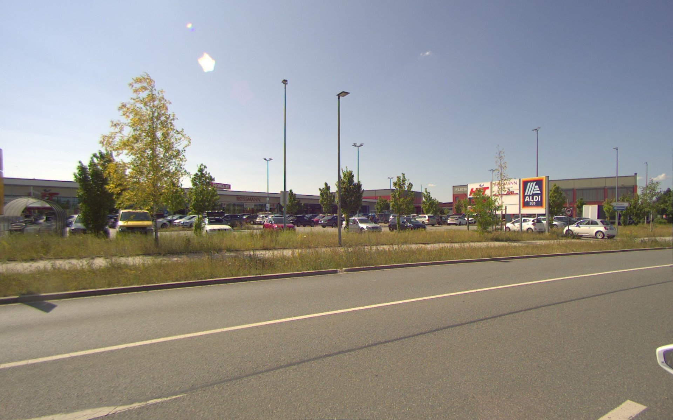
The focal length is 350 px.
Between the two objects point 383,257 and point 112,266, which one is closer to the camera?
point 112,266

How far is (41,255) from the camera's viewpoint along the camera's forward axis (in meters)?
10.9

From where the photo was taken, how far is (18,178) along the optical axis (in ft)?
153

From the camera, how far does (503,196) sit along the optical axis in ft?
97.6

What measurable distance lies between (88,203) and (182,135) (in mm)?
6976

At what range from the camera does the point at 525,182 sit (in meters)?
27.9

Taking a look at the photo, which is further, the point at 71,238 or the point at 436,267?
the point at 71,238

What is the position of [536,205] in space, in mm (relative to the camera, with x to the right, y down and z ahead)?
(15506, -526, 27167)

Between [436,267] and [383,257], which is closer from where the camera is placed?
[436,267]

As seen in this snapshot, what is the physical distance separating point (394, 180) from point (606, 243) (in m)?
14.5

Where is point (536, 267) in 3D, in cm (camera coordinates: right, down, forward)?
(584, 158, 1023)

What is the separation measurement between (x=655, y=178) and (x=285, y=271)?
43.4 m

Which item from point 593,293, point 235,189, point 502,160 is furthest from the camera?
point 235,189

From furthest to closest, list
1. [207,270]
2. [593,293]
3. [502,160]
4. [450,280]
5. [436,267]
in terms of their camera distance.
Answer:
[502,160] > [436,267] > [207,270] > [450,280] > [593,293]

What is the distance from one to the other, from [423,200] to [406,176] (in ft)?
110

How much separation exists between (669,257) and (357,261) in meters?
12.5

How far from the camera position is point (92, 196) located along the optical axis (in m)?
17.6

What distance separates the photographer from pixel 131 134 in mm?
13277

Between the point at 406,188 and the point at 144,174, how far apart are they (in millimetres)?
19001

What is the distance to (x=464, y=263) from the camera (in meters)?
11.4

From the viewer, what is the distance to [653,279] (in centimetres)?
827

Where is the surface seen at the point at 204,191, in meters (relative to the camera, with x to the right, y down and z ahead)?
(-8.08, -1.18, 20.77)

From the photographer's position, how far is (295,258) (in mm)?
10876
